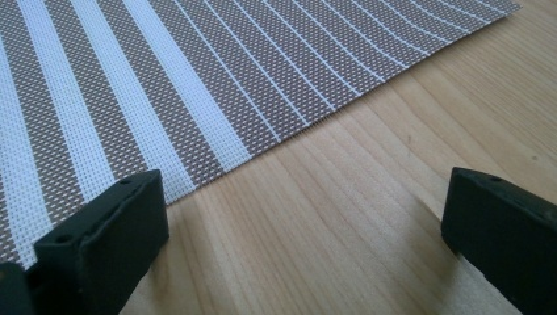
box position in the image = No box in view
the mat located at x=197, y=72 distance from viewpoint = 4.9 in
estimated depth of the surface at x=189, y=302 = 3.4 in
